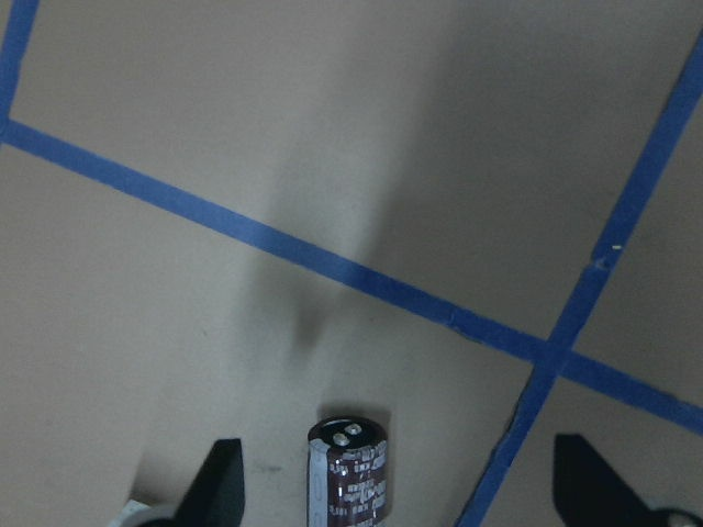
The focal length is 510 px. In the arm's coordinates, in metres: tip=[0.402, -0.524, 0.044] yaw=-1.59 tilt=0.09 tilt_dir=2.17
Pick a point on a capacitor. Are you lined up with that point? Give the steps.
Capacitor: pixel (348, 474)
Where the gripper would land: (393, 392)
Offset right in the picture ≈ -0.016 m
Offset up in the picture ≈ -0.019 m
Picture right, in the arm's axes = (cos(yaw), sin(yaw)) = (cos(-1.59), sin(-1.59)) = (-0.019, -1.000)
Picture up, in the arm's axes = (-sin(yaw), cos(yaw)) = (1.000, -0.019)
Move = offset right × picture right + offset up × picture up = -0.016 × (-0.019, -1.000) + (-0.019) × (1.000, -0.019) = (-0.019, 0.016) m
Goal = tip + move = (0.402, -0.524) + (-0.019, 0.016) = (0.383, -0.508) m
Length of the move = √((-0.019)² + 0.016²) = 0.025 m
Lined up (within 0.02 m)? 0.025 ≥ 0.02, so no
